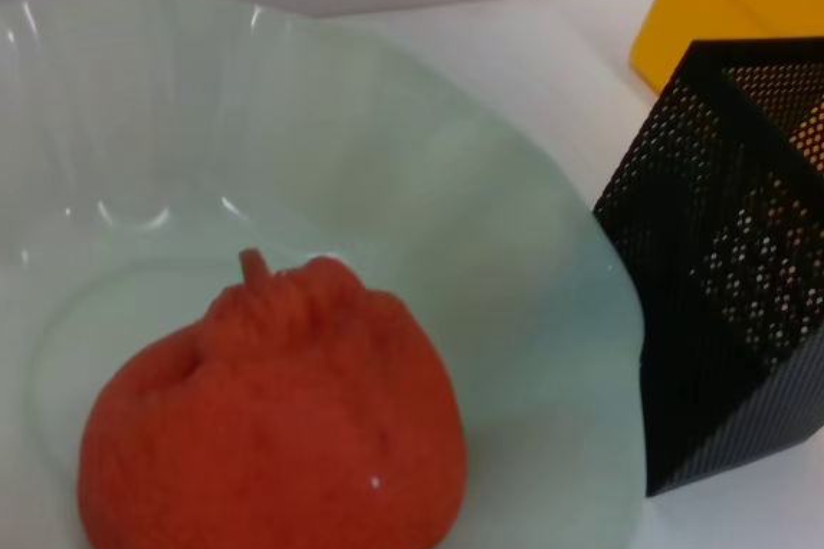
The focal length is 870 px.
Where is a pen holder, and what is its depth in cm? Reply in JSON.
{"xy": [744, 282], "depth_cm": 21.7}
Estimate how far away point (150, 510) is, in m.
0.173
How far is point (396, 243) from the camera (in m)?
0.287
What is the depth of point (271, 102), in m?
0.281
